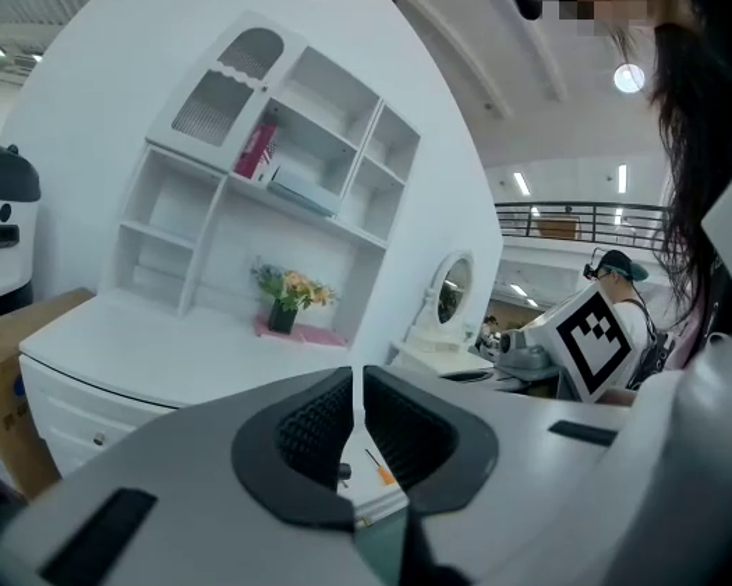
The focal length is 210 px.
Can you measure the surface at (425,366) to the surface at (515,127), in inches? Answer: Looks like 226.0in.
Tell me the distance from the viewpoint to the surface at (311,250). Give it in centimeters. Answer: Looks like 96.2cm.
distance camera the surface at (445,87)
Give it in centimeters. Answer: It's about 122.1cm away.
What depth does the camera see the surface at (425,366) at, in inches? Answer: About 48.7in from the camera.
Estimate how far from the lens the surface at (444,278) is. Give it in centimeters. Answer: The depth is 156.6cm.
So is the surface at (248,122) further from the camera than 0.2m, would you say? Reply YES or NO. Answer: YES
